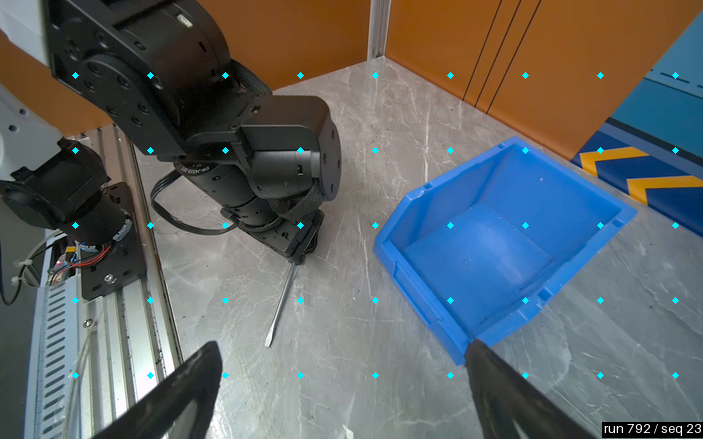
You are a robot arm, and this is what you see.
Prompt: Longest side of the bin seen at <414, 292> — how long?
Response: 9.8 in

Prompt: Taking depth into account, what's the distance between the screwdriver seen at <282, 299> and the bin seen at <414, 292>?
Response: 6.4 in

